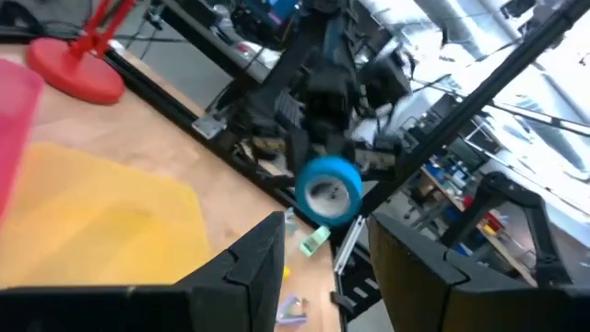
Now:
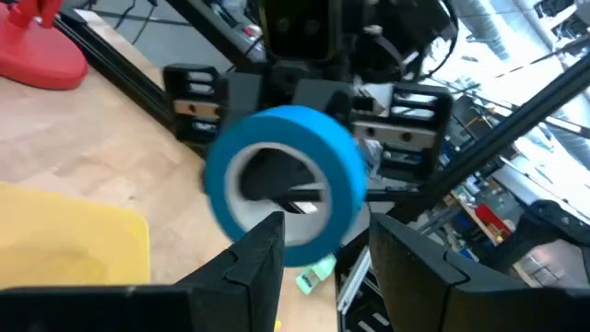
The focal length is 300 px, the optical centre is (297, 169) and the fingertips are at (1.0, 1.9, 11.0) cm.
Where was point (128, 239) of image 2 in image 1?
[183, 204]
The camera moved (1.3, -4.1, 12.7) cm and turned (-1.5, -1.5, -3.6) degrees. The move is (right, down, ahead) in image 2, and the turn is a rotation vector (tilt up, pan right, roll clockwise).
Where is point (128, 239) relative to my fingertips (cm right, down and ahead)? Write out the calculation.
Match in image 1: (183, 204)
Lens distortion: small
Without the rotation = (183, 204) rotated by (1.5, 1.5, 3.6) degrees = (190, 189)
Disparity in x = 190 − 128 = 62 px
Pixels from centre = 190 − 297 = -107 px
Depth = (focal length × move right − pixels from centre × move ahead) / disparity = (300 × 1.3 − (-107) × 12.7) / 62 = (390 − (-1358.9)) / 62 = 1748.9 / 62 = 28.2 cm
Right of the camera ≈ -16.0 cm
Down from the camera ≈ 6.7 cm
From the fingertips = (right, down, depth) − fingertips = (-16.0, 6.7, 28.2) − (1.0, 1.9, 11.0) = (-17.0, 4.8, 17.2) cm
Between the fingers? no
